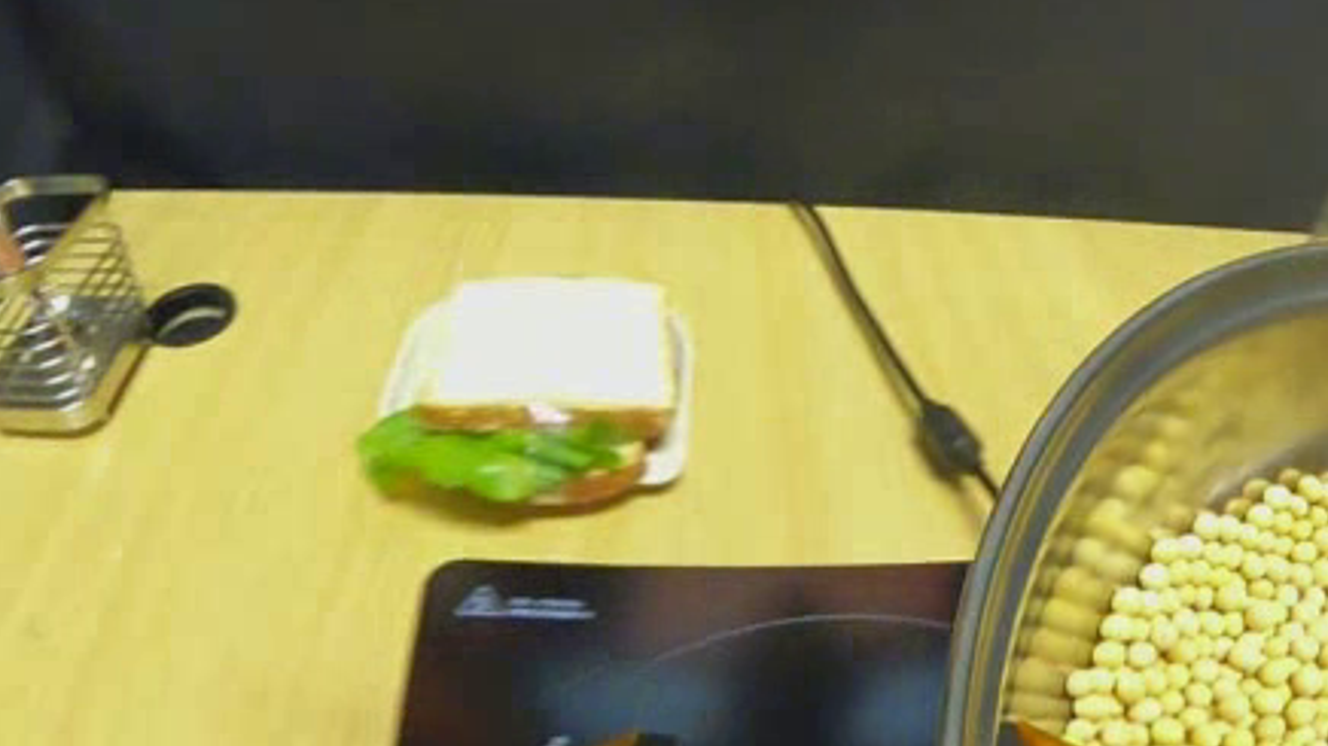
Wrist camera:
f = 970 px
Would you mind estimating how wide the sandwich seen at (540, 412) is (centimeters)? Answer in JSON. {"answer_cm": 10.2}
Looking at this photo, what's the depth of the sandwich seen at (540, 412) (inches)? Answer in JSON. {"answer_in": 13.8}
